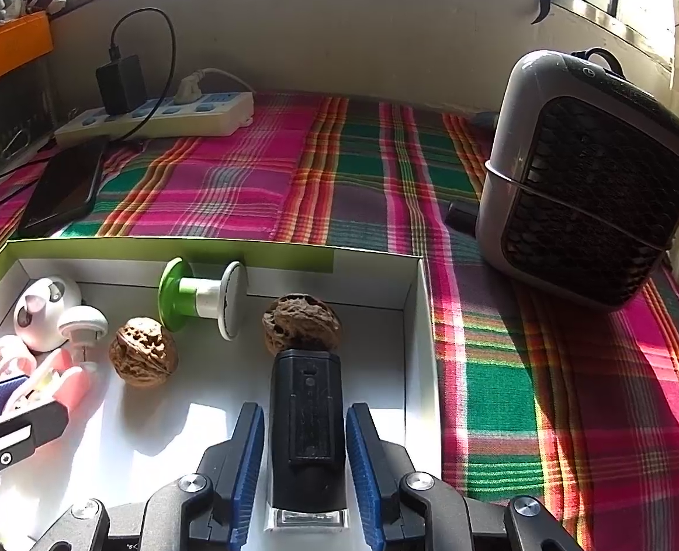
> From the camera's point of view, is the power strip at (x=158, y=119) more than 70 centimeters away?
No
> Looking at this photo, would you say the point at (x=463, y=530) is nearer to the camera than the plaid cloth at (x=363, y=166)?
Yes
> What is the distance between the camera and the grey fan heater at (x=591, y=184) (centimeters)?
13.9 centimeters
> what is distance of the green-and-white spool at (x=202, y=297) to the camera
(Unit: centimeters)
14.1 centimeters
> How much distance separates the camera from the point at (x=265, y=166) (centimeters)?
27.2 centimeters
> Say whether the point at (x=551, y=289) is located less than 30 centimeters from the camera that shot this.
Yes
